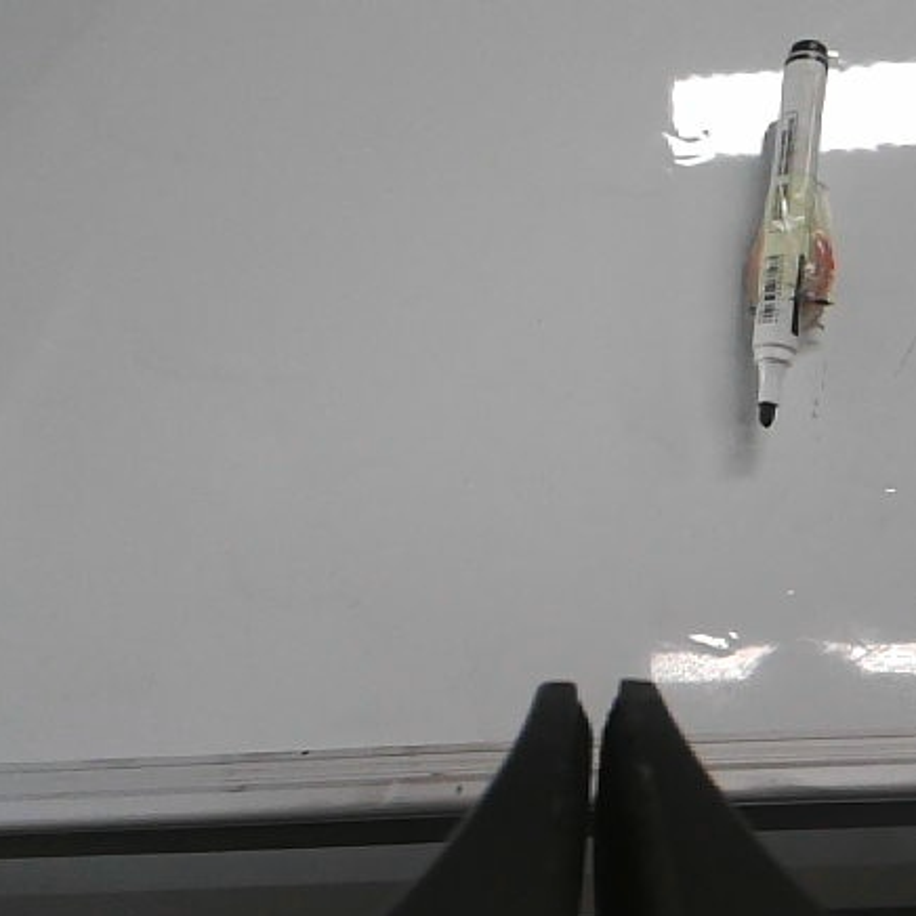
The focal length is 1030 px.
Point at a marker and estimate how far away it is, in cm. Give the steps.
Pixel: (793, 246)
Endpoints: (760, 230), (827, 237)
Span in pixels = sqrt((827 - 760)**2 + (237 - 230)**2) = 67 px
Physical span ~ 2.3 cm
Distance from the camera = focal length * physical span / span in pixels = 1030 * 2.3 / 67 = 35.4 cm
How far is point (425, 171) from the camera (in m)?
0.379
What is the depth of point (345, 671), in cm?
32.7
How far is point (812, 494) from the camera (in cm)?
34.4
